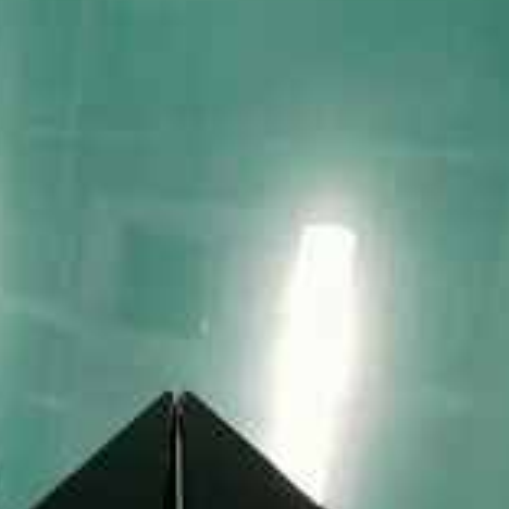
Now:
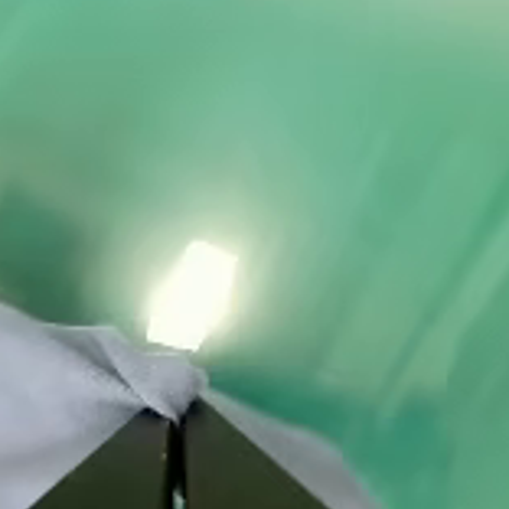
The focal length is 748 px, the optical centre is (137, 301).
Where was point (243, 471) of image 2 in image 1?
on the gripper
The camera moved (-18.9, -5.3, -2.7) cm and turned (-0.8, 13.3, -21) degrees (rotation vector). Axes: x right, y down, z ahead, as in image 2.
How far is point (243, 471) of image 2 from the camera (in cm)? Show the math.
Match in image 1: it moves with the camera, so can't triangulate
Depth: about 12.2 cm
